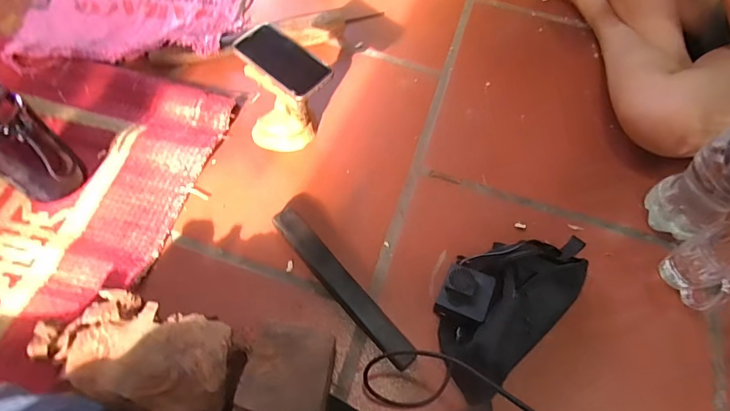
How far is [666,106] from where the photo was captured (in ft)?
2.11

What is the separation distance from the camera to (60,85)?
0.77 m

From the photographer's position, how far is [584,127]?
30.76 inches

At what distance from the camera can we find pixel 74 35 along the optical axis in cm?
82.1

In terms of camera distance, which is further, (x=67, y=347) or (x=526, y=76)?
(x=526, y=76)

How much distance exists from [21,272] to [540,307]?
76.7cm

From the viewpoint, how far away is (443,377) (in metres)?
0.57

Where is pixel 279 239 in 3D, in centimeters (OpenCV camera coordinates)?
(-14.1, 5.6, 67.8)

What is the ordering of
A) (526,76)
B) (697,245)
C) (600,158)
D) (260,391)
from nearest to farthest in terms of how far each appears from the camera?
1. (260,391)
2. (697,245)
3. (600,158)
4. (526,76)

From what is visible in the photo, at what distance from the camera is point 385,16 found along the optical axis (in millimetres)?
914

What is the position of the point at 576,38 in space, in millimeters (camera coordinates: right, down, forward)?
(460, -363, 898)

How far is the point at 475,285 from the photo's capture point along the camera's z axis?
1.976 ft

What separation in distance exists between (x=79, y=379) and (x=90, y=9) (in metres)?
0.75

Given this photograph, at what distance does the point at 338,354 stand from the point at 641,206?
574mm

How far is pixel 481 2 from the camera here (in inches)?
37.03

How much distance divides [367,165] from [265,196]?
0.618 feet

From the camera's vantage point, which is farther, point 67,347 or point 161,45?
point 161,45

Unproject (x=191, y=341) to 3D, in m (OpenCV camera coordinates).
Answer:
(-0.216, 0.169, 0.514)

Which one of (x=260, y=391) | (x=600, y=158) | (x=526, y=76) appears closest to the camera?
(x=260, y=391)

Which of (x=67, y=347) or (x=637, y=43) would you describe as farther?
(x=637, y=43)

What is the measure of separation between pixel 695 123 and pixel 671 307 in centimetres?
28.7

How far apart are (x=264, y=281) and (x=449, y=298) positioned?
0.28 metres

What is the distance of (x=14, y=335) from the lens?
23.28 inches
